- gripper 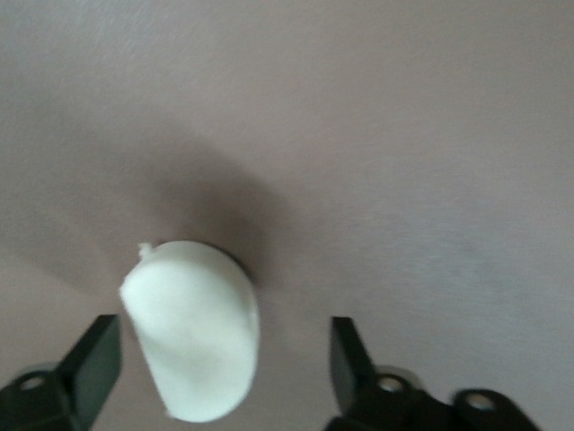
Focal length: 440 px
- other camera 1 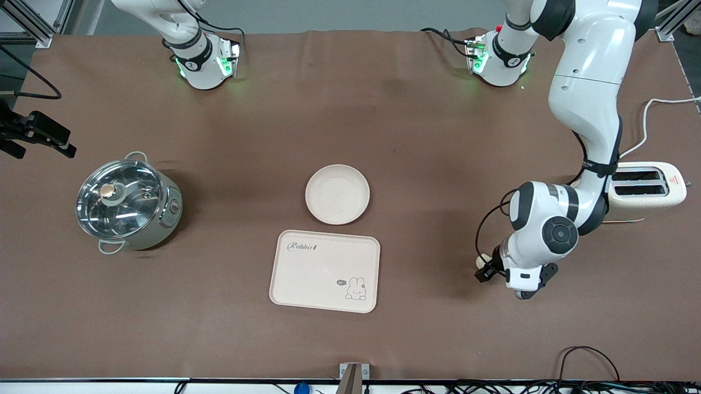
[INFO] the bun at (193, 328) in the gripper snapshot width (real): 1.9 in.
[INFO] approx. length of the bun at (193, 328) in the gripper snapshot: 2.7 in.
